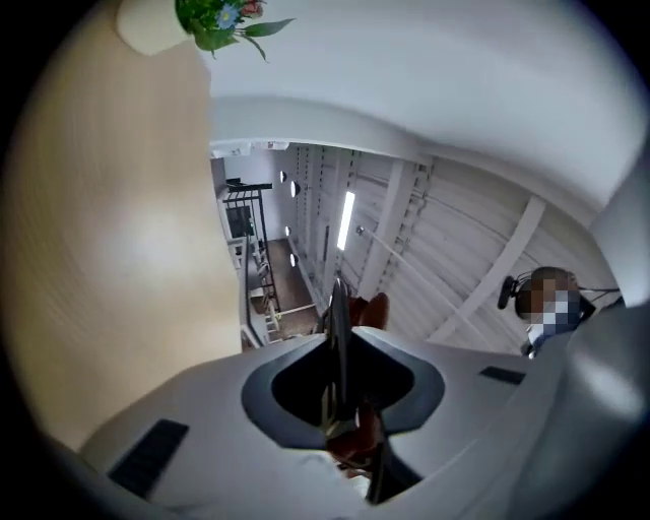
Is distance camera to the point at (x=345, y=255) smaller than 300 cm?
Nope
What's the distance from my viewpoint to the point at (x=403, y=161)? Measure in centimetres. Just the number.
174
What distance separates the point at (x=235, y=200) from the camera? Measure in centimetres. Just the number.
291
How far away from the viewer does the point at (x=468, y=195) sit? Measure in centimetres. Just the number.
139
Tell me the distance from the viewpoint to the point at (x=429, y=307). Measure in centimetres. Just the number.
216
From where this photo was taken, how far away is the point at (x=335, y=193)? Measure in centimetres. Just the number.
369
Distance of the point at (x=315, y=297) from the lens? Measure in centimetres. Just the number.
507
